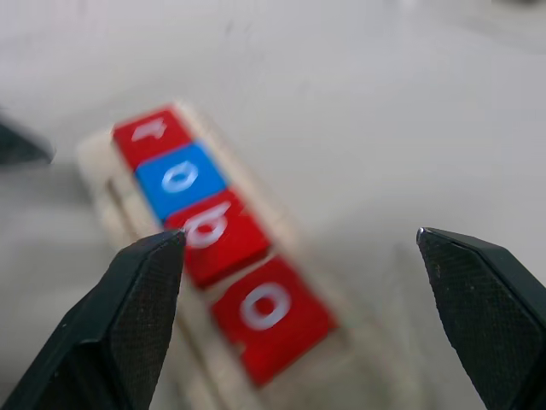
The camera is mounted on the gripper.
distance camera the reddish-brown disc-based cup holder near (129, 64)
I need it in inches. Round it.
This photo doesn't show any reddish-brown disc-based cup holder.
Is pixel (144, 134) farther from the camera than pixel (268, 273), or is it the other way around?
The farther one is pixel (144, 134).
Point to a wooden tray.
(95, 155)
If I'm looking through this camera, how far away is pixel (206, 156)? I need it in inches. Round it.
The camera is 6 in from pixel (206, 156).
